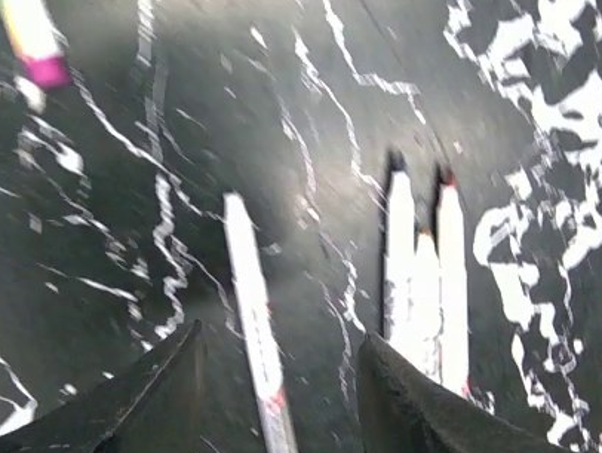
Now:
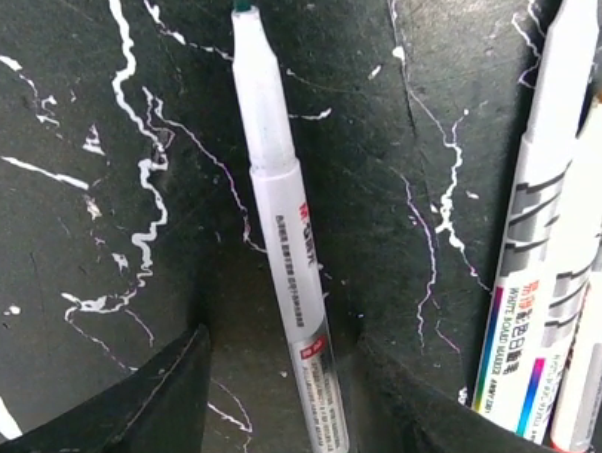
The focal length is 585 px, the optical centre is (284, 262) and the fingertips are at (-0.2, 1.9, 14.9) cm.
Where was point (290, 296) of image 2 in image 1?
[259, 363]
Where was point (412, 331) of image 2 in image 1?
[338, 390]
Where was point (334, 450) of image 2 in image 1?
out of view
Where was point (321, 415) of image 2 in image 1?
out of view
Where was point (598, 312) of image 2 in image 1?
[451, 365]
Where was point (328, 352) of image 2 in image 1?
[285, 407]
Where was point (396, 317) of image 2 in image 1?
[327, 379]
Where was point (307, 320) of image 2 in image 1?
[271, 379]
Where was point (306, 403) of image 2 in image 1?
[271, 445]
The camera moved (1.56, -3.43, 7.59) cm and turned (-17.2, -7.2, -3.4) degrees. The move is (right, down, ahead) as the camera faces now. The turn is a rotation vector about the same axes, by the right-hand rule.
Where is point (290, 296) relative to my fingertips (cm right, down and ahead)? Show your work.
Same point in image 1: (259, 363)
Lens distortion: small
Corrected for the turn = (259, 363) rotated by (17.2, 7.2, 3.4) degrees = (332, 186)
Parallax in y = 186 - 296 = -110 px
Pixels from centre = 186 - 262 = -76 px
Depth = (focal length * move down - pixels from centre * move ahead) / parallax = (585 * (-3.43) - (-76) * 7.59) / (-110) = (-2006.55 - (-576.84)) / (-110) = -1429.71 / (-110) = 13.0 cm
Right of the camera = (x - centre x) * depth / focal length = (290 - 284) * 13.0 / 585 = 0.1 cm
Down from the camera = (y - centre y) * depth / focal length = (296 - 262) * 13.0 / 585 = 0.8 cm
From the fingertips = (right, down, depth) - fingertips = (0.1, 0.8, 13.0) - (-0.2, 1.9, 14.9) = (0.3, -1.1, -1.9) cm
Would the fingertips close on that exact spot? no
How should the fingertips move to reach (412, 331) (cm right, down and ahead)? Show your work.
Same point in image 1: (338, 390)
Lens distortion: small
Corrected for the turn = (338, 390) rotated by (17.2, 7.2, 3.4) degrees = (409, 218)
Parallax in y = 218 - 331 = -113 px
Pixels from centre = 218 - 262 = -44 px
Depth = (focal length * move down - pixels from centre * move ahead) / parallax = (585 * (-3.43) - (-44) * 7.59) / (-113) = (-2006.55 - (-333.96)) / (-113) = -1672.59 / (-113) = 14.8 cm
Right of the camera = (x - centre x) * depth / focal length = (412 - 284) * 14.8 / 585 = 3.2 cm
Down from the camera = (y - centre y) * depth / focal length = (331 - 262) * 14.8 / 585 = 1.7 cm
From the fingertips = (right, down, depth) - fingertips = (3.2, 1.7, 14.8) - (-0.2, 1.9, 14.9) = (3.4, -0.2, -0.1) cm
Would the fingertips close on that exact spot? maybe
